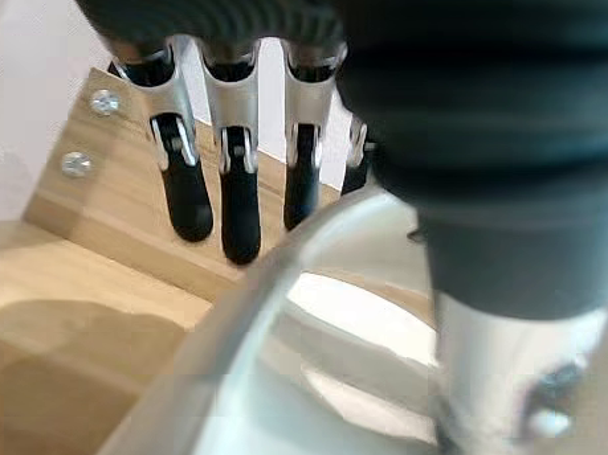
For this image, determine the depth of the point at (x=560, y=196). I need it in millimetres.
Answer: around 57 mm
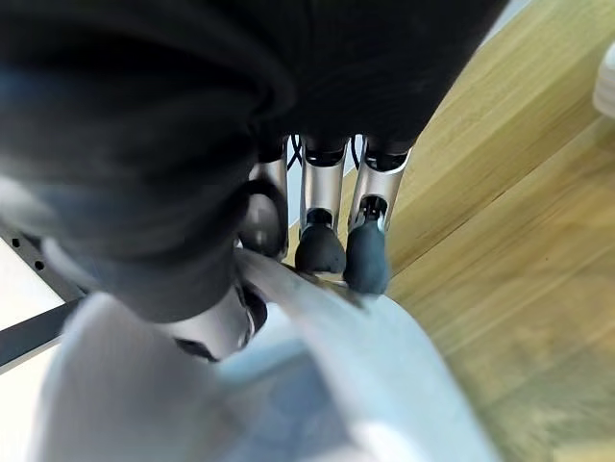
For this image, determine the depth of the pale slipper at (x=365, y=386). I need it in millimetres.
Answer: around 103 mm
